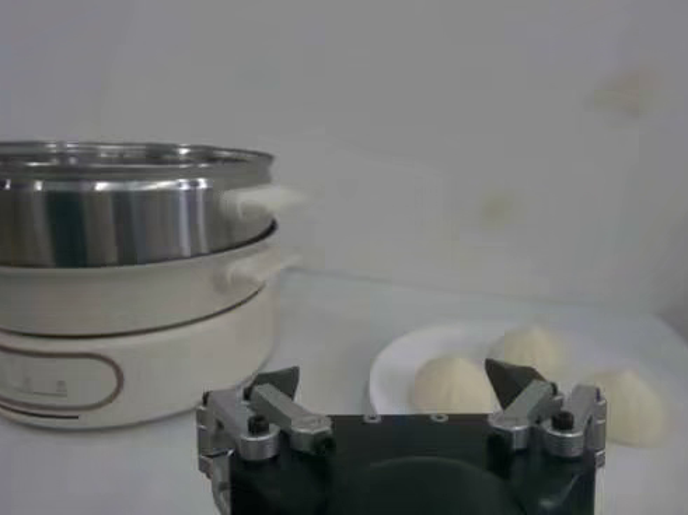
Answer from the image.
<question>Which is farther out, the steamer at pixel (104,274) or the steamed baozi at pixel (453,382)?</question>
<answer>the steamed baozi</answer>
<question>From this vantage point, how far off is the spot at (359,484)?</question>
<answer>127 mm</answer>
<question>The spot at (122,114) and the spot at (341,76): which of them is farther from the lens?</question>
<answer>the spot at (122,114)</answer>
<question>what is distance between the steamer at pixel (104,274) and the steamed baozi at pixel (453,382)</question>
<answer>294 mm</answer>
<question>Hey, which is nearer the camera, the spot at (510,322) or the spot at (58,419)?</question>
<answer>the spot at (58,419)</answer>
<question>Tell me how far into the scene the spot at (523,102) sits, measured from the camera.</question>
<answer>640 mm</answer>
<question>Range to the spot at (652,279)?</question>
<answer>653 mm</answer>
